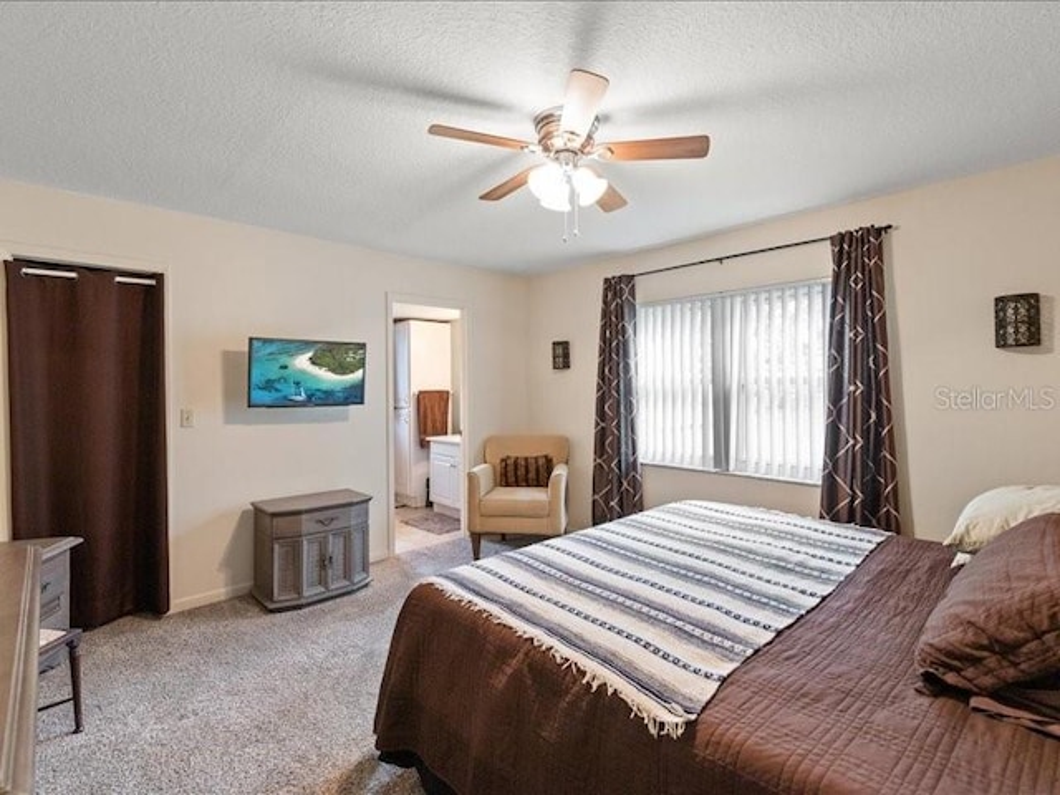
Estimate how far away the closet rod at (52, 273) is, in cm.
275.6
